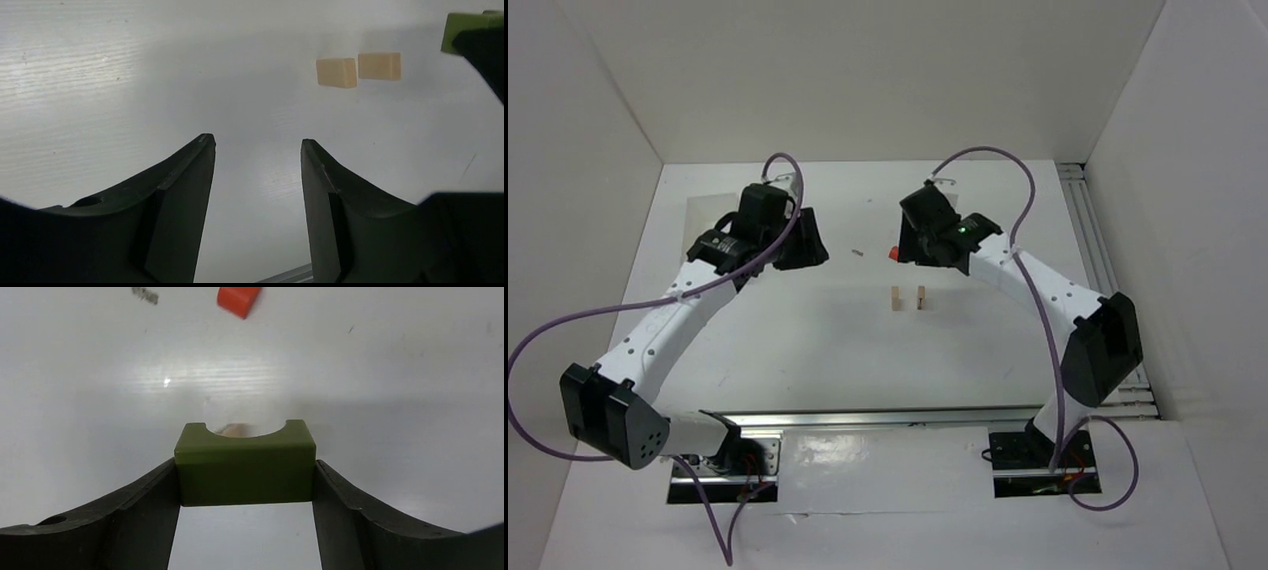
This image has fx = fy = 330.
- gap between jaw tips and the dark green block at (x=457, y=24)?
- 0.180 m
